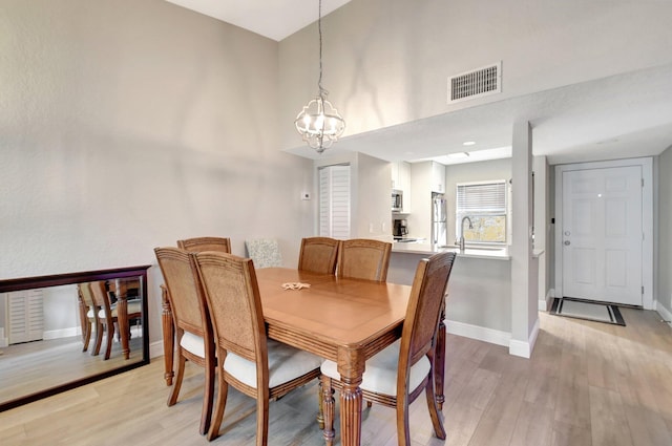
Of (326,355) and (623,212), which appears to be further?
(623,212)

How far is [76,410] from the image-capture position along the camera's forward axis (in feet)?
6.72

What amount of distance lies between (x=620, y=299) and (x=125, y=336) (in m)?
6.20

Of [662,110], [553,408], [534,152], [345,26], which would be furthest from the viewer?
[534,152]

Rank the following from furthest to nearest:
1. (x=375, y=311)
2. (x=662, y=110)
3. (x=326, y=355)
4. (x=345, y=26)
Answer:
1. (x=345, y=26)
2. (x=662, y=110)
3. (x=375, y=311)
4. (x=326, y=355)

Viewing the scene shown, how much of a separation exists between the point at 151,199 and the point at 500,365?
348cm

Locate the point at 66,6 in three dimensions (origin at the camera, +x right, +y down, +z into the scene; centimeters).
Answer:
(-216, -174, 243)

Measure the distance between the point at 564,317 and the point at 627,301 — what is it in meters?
1.34

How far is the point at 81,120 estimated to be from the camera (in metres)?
2.48

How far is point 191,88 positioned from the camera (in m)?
3.12

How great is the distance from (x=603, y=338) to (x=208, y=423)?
3.81 meters

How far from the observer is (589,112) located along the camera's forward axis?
2.51 m

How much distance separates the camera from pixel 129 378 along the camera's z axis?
2.47 m

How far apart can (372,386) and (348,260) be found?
1245mm

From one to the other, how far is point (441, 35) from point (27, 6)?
10.5 feet

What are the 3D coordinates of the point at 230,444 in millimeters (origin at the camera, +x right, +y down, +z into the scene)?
(-593, 1246, 1700)

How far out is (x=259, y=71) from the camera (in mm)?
3727

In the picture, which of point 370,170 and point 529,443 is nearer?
point 529,443

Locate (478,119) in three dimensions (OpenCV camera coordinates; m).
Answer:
(1.26, -0.92, 2.68)

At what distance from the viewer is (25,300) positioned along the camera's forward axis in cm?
226

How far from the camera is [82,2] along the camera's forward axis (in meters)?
2.50

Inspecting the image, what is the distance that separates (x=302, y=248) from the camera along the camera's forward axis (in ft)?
9.64
